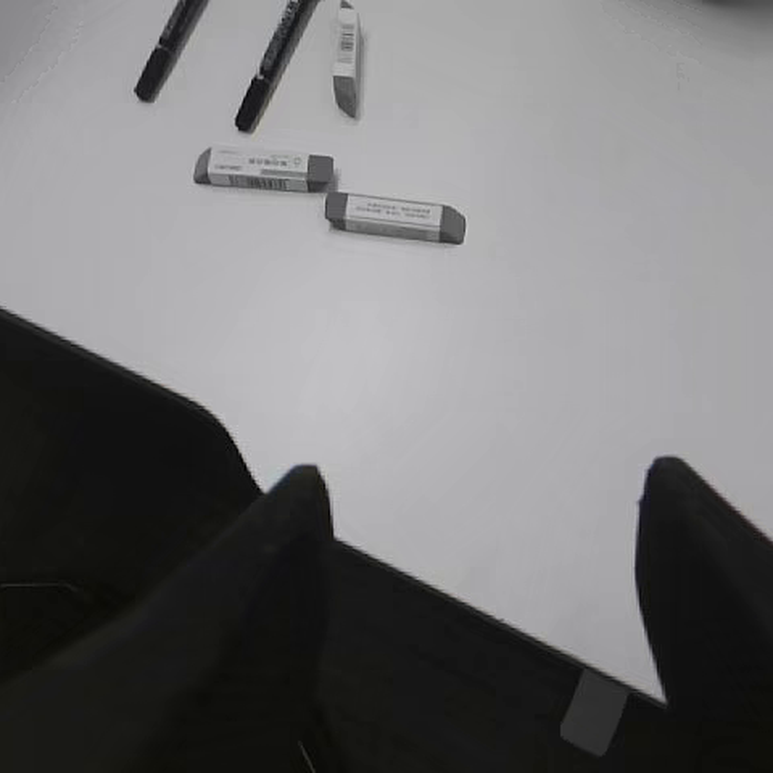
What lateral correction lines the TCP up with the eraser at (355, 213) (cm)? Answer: Left 5.8 centimetres.
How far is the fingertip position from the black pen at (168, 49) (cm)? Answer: Roughly 36.7 centimetres.
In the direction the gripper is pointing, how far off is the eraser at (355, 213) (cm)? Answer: Roughly 25.8 centimetres.
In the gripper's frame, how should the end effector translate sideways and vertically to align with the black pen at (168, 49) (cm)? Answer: Left 15.4 centimetres and up 4.9 centimetres.
